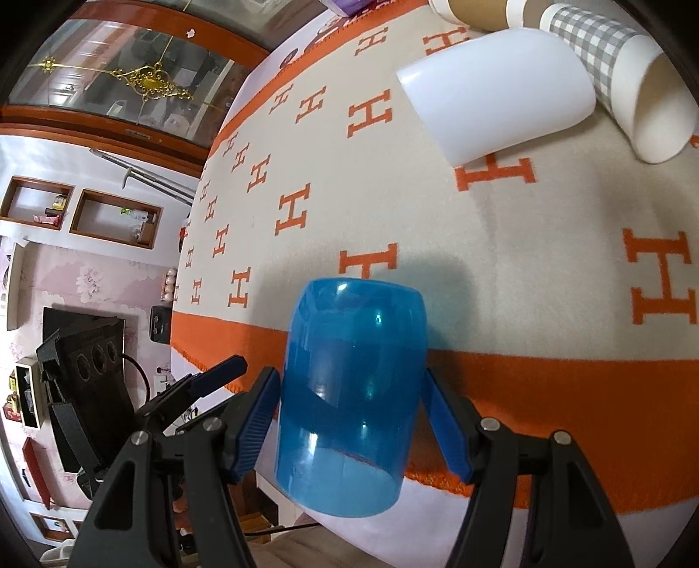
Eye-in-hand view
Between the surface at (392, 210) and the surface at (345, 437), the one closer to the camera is the surface at (345, 437).
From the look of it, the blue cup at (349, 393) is 9.6 cm from the camera.
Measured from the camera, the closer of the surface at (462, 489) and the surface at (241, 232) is the surface at (462, 489).
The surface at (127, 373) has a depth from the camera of 119.7 cm.
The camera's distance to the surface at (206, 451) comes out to 6.1 cm.
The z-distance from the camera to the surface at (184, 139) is 90.8 cm.
